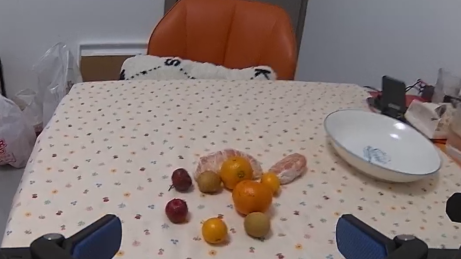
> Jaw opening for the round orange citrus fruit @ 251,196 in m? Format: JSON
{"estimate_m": 0.042}
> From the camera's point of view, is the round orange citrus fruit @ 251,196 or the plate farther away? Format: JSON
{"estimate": "plate"}
